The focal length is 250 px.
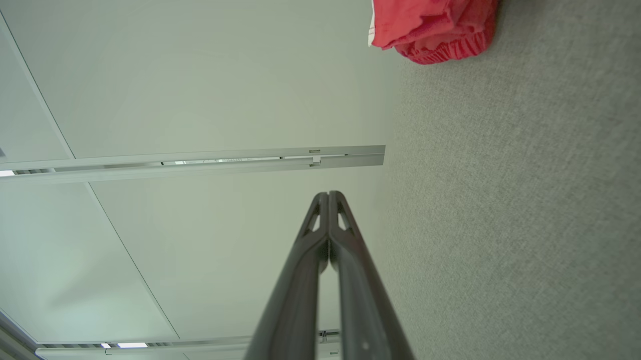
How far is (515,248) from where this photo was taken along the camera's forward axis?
6.01 inches

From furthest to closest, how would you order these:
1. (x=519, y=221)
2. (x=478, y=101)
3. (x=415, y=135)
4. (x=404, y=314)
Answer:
(x=404, y=314) → (x=415, y=135) → (x=478, y=101) → (x=519, y=221)

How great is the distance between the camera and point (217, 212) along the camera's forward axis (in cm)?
90.2

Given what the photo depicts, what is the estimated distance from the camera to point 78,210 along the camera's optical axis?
2.767ft

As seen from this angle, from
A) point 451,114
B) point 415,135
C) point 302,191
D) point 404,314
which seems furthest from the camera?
point 302,191

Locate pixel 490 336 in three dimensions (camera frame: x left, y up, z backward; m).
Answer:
(-0.124, -0.114, -0.176)

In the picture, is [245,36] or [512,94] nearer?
[512,94]

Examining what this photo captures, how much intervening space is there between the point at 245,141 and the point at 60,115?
21.17 inches

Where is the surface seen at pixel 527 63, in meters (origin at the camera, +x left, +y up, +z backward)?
(-0.119, 0.067, -0.138)

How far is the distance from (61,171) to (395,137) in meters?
1.039

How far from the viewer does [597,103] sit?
0.104m

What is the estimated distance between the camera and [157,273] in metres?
1.035

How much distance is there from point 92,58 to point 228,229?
2.158 ft

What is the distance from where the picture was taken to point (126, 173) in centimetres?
80.8

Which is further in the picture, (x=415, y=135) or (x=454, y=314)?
(x=415, y=135)

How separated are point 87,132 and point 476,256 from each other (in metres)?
1.014

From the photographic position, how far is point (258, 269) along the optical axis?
107.5 cm

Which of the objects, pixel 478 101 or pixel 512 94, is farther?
pixel 478 101

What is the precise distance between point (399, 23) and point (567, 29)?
96mm

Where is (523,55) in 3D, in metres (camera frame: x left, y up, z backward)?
(-0.119, 0.073, -0.140)

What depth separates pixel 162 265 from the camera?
1.027 meters

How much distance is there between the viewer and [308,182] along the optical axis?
85.6 cm

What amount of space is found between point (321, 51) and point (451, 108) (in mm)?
526
